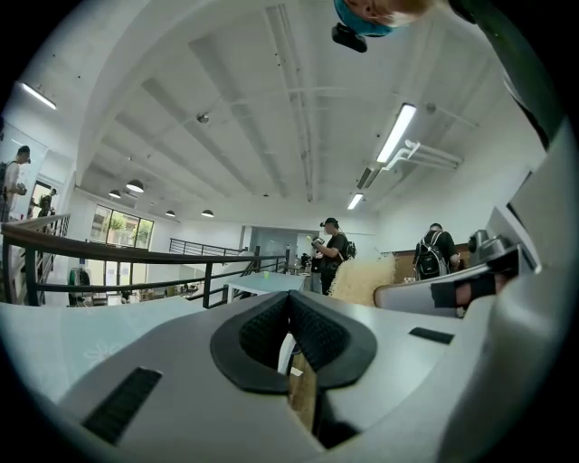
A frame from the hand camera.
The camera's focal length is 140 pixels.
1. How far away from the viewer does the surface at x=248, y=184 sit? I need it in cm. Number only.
498.9
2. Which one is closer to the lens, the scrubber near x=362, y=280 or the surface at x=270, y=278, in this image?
scrubber near x=362, y=280
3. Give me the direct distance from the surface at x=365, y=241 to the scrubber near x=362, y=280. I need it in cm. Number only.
586.8
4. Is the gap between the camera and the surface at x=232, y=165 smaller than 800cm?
Yes.
